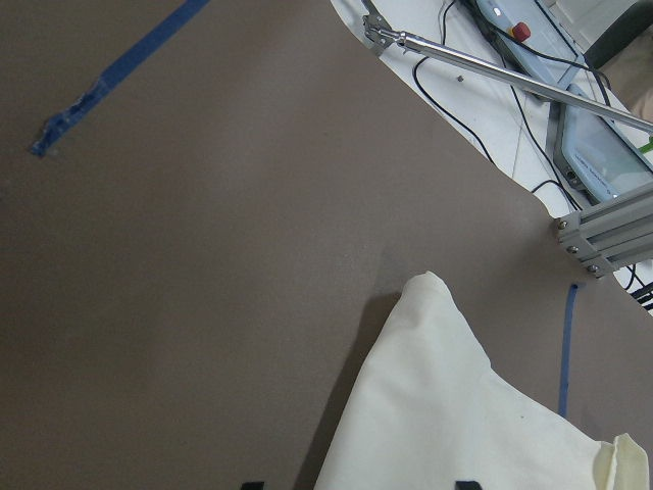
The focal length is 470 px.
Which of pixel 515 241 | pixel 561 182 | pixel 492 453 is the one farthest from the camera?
pixel 561 182

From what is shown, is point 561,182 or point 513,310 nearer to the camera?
point 513,310

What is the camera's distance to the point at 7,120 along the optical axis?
8.76 inches

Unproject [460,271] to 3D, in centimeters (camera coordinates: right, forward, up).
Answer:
(10.4, 36.8, -1.8)

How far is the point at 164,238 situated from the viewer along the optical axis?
9.65 inches

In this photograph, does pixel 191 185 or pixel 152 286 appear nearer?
pixel 152 286

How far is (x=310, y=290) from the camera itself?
0.935ft

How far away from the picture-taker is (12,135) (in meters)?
0.222

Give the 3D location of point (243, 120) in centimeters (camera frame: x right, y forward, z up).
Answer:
(-5.3, 30.1, 8.0)

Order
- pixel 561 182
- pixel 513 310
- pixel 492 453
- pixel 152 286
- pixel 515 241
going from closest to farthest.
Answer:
pixel 152 286 < pixel 492 453 < pixel 513 310 < pixel 515 241 < pixel 561 182

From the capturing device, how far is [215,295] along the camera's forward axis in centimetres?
25.0

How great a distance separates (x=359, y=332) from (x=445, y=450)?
8.5cm

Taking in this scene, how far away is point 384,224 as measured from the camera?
339 millimetres

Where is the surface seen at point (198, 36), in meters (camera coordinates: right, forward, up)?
(-0.083, 0.305, 0.136)

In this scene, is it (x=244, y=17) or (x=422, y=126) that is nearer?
(x=244, y=17)

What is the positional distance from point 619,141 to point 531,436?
0.724 meters

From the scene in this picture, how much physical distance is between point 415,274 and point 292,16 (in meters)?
0.216

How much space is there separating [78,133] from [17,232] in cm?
6.0

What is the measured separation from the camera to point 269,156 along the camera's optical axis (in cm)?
30.2

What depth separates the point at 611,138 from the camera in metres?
0.844

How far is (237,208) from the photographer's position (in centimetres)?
27.6

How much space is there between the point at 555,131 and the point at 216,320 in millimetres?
738

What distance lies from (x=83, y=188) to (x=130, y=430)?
0.381ft
